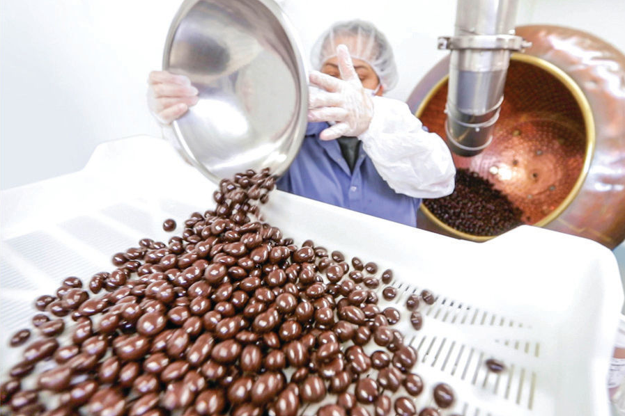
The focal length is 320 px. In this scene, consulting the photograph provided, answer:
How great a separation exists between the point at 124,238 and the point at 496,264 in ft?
2.90

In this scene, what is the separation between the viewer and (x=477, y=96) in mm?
1103

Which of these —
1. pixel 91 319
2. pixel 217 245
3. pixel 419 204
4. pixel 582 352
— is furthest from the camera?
pixel 419 204

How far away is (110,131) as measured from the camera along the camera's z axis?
1.74m

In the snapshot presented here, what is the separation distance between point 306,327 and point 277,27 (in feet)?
2.37

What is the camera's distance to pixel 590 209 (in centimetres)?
109

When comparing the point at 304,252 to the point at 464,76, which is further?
the point at 464,76

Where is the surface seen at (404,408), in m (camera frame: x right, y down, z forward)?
(0.13, 0.27, 0.44)

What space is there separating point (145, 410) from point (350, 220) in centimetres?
51

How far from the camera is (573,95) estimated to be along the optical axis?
1.18 m

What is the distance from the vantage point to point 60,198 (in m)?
0.97

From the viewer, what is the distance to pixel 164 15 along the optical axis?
4.91 ft

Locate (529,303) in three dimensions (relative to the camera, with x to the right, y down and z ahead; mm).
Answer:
(394, 174, 579)

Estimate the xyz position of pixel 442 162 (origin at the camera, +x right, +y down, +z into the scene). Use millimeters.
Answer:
(414, -145, 1013)

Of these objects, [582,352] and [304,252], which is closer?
[582,352]

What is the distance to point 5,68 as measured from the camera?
1240mm

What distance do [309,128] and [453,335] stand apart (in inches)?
32.9

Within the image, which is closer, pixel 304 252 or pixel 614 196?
pixel 304 252

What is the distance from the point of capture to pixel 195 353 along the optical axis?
0.48 metres

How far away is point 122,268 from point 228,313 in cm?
30

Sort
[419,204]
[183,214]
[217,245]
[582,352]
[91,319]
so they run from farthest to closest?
1. [419,204]
2. [183,214]
3. [217,245]
4. [91,319]
5. [582,352]

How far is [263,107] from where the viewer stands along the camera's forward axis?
1.00 metres

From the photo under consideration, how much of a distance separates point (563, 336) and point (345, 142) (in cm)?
87
